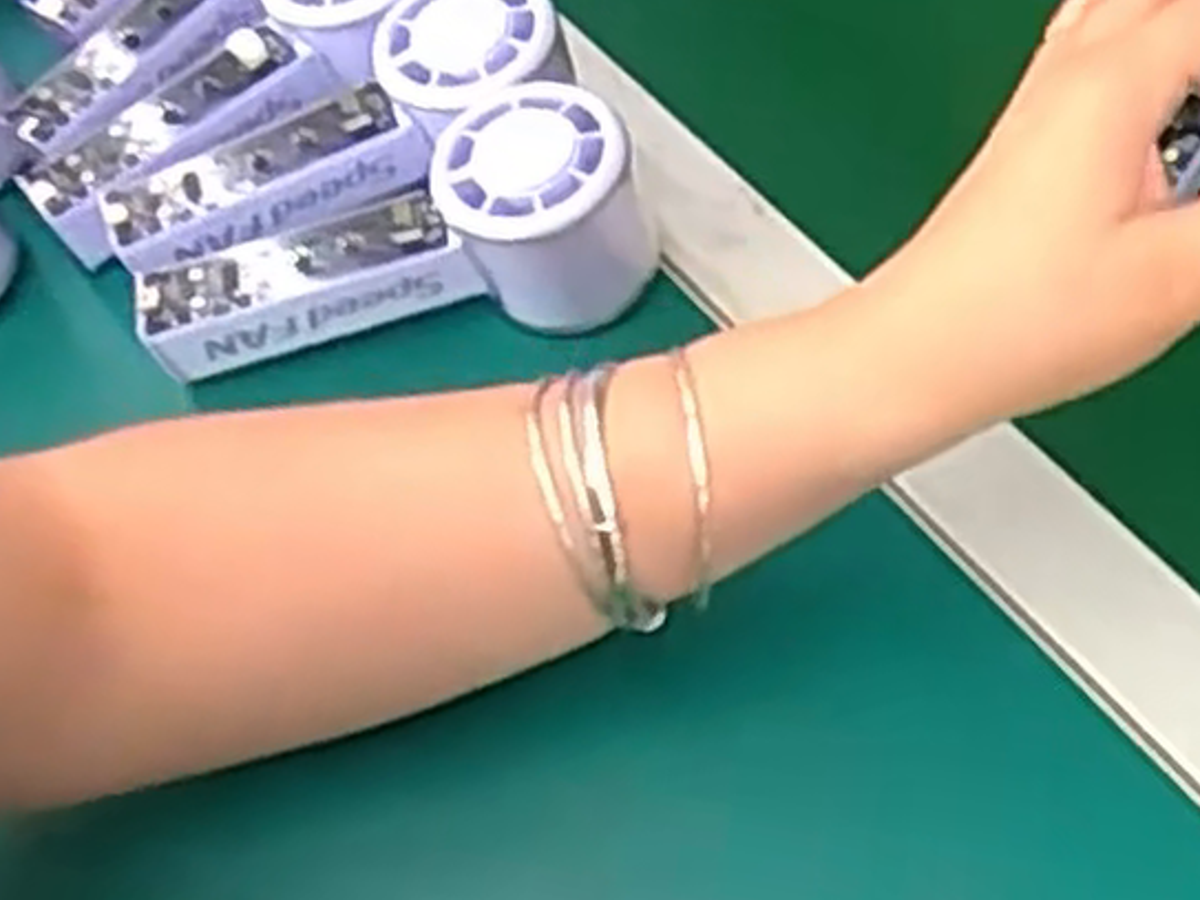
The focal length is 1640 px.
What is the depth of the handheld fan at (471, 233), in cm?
49.7
